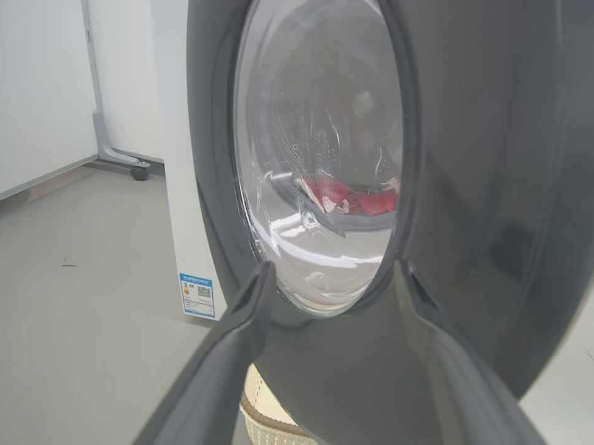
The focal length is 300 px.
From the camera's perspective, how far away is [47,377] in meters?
0.438

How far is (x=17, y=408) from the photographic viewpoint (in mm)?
401

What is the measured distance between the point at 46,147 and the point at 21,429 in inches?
23.47

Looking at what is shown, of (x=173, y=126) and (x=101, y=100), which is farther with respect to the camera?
(x=101, y=100)

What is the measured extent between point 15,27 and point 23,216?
368 millimetres

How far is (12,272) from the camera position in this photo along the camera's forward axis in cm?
55.5

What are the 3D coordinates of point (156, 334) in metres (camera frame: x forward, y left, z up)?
(0.518, 0.225, -0.181)

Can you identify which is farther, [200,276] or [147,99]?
[147,99]

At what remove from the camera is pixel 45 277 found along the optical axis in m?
0.562

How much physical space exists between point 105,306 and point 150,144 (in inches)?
18.02

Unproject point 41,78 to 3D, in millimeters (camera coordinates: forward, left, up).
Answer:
(670, 542, 306)

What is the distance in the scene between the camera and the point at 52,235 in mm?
638

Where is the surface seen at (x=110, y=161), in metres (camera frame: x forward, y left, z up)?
(0.863, 0.500, 0.165)

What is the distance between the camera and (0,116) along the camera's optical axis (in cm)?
62.8

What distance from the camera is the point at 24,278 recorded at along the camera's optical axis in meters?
0.550

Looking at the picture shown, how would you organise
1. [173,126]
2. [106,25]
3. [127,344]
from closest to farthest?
[173,126], [127,344], [106,25]

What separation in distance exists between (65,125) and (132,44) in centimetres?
25.0

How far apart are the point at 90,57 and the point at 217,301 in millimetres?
680

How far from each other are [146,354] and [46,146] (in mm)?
562

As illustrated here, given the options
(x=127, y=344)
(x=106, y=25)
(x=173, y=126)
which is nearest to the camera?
(x=173, y=126)

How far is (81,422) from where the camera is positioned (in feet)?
1.329

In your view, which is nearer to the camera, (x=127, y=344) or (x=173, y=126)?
(x=173, y=126)

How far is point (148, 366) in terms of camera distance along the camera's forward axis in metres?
0.476
